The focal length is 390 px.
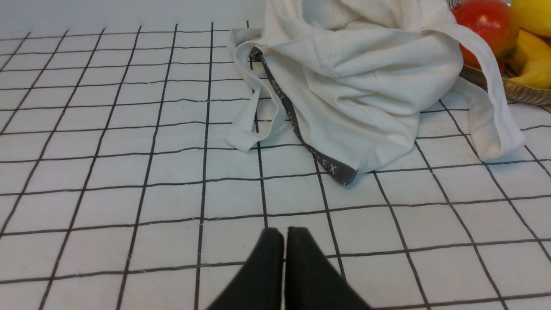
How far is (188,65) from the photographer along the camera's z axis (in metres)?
0.45

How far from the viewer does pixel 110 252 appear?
0.869 feet

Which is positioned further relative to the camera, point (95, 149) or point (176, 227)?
point (95, 149)

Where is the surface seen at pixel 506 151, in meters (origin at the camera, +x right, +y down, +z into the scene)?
(0.176, -0.007, 0.300)

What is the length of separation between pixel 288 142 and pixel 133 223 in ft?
0.48

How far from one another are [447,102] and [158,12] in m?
0.37

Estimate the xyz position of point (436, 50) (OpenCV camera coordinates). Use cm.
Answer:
(13.3, -9.2, 32.8)

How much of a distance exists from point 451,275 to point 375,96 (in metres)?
0.17

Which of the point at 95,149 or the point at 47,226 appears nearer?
the point at 47,226

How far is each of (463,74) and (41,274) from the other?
0.40m

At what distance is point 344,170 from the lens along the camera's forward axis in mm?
299

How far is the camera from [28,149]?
1.117 feet

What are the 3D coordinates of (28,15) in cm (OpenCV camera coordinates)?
(-31.4, -18.2, 49.0)

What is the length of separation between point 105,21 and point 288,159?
342 mm

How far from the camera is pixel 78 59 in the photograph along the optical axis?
17.89 inches

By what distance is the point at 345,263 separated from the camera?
258 mm

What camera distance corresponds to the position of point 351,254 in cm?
26.4

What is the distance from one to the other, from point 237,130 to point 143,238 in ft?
0.42

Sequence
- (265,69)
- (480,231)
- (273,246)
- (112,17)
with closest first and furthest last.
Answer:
1. (273,246)
2. (480,231)
3. (265,69)
4. (112,17)

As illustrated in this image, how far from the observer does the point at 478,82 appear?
37.8 cm

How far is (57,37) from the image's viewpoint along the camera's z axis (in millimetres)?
493

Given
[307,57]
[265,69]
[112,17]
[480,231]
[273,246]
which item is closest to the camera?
[273,246]
